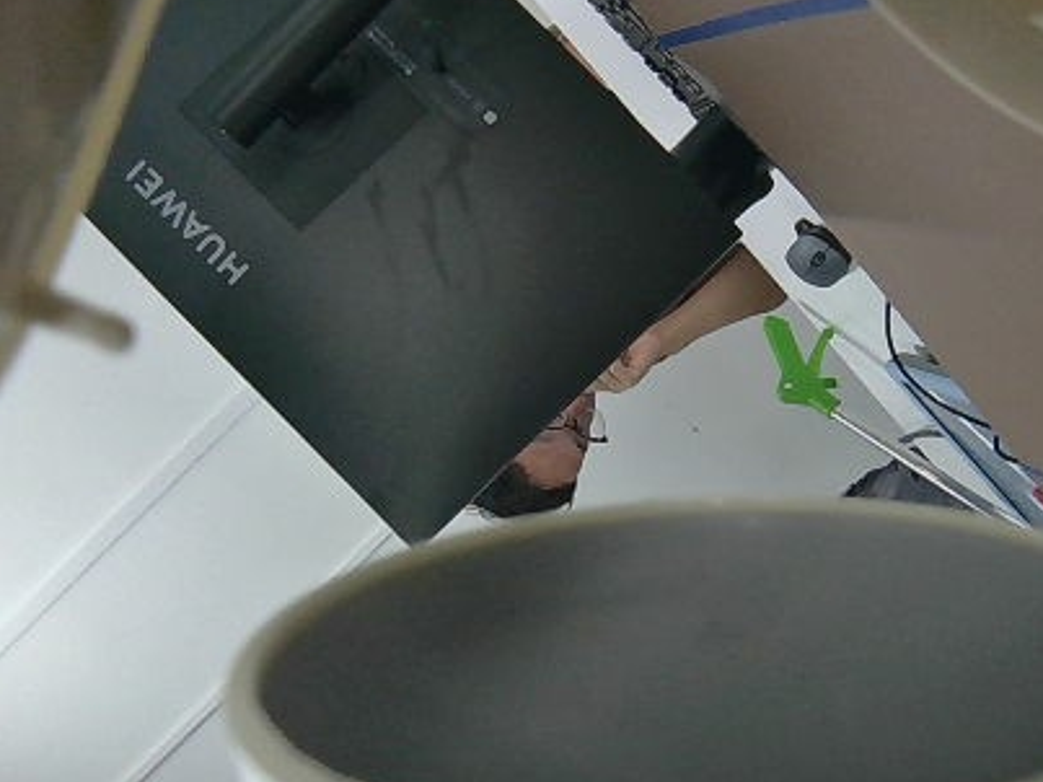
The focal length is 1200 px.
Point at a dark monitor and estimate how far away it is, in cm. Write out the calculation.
Position in the image: (425, 260)
Edge pixels: (195, 323), (518, 9)
Apparent size = sqrt((518 - 195)^2 + (323 - 9)^2) = 450 px
Real size: about 30.9 cm
Distance from the camera = focal length * real size / apparent size = 1200 * 30.9 / 450 = 82.4 cm
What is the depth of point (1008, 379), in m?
0.745
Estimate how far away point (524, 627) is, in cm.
13.8
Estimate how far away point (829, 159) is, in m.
0.682
